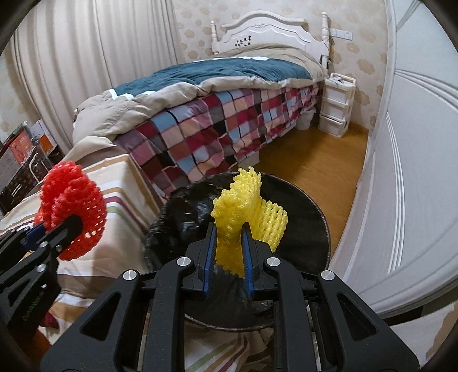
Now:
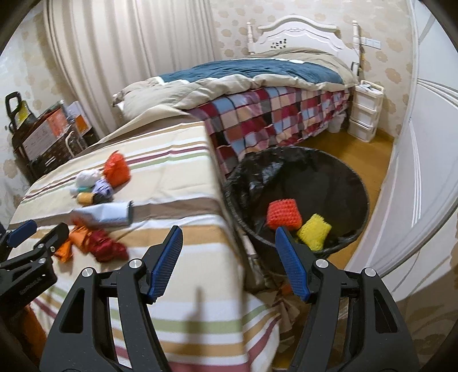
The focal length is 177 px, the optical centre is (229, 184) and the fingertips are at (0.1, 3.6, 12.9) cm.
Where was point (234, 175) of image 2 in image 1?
[158, 220]
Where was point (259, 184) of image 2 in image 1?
[193, 224]
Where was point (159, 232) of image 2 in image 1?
[71, 308]
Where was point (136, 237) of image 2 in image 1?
[60, 309]
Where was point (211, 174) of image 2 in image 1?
[112, 241]
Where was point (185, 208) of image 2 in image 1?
[88, 286]
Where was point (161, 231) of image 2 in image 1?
[72, 307]
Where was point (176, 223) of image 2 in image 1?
[81, 303]
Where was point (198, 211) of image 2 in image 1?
[96, 294]
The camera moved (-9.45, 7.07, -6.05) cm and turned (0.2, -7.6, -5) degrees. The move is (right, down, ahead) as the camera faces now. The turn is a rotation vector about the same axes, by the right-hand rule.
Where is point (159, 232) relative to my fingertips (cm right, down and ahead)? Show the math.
Same point in image 1: (71, 308)
Lens distortion: too large to triangulate
Estimated depth ≈ 17.9 cm
Right of the camera ≈ -7.8 cm
Down from the camera ≈ 5.2 cm
Offset = (right, down, depth) − fingertips = (-7.8, 5.2, 17.9) − (0.1, 3.6, 12.9) = (-7.9, 1.6, 5.0) cm
Between the fingers? no
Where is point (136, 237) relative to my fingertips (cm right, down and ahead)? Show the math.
Same point in image 1: (60, 309)
Lens distortion: too large to triangulate
Estimated depth ≈ 17.6 cm
Right of the camera ≈ -10.7 cm
Down from the camera ≈ 6.0 cm
Offset = (right, down, depth) − fingertips = (-10.7, 6.0, 17.6) − (0.1, 3.6, 12.9) = (-10.8, 2.4, 4.7) cm
Between the fingers? no
